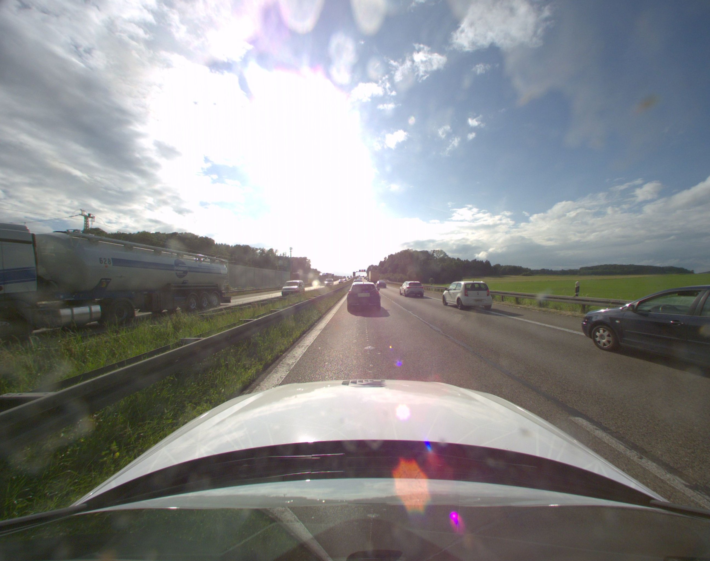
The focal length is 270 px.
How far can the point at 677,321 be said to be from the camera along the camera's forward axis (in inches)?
174

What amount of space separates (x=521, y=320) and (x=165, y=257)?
58.3 feet

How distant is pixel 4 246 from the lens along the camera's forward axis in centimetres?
824

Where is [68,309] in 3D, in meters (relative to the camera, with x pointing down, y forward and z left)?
(1.12, 9.74, 10.68)

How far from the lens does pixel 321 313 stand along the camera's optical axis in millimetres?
11989

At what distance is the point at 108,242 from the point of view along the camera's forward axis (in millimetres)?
11648

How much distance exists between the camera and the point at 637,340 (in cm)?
502

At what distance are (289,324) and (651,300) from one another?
7.90 m

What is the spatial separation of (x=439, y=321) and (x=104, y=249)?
14.3m

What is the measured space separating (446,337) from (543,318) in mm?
5818

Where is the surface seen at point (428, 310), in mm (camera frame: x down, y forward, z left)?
(1579, 13476, -3496)

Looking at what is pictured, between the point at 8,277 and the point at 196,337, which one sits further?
the point at 8,277

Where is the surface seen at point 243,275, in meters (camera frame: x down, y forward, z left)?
(-0.66, 57.41, 25.07)

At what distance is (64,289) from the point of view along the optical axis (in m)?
9.53

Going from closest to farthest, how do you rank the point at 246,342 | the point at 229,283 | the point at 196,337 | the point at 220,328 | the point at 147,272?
the point at 196,337
the point at 220,328
the point at 246,342
the point at 147,272
the point at 229,283

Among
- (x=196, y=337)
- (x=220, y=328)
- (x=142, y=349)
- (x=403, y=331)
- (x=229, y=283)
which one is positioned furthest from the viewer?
(x=229, y=283)

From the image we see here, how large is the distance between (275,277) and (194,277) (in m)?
62.4

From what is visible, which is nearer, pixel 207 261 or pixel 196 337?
pixel 196 337

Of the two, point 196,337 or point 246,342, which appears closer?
point 196,337

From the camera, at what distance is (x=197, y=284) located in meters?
17.6

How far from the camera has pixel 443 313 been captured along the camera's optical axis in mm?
11975

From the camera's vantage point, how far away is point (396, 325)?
9032 mm

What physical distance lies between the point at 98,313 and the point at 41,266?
254 centimetres
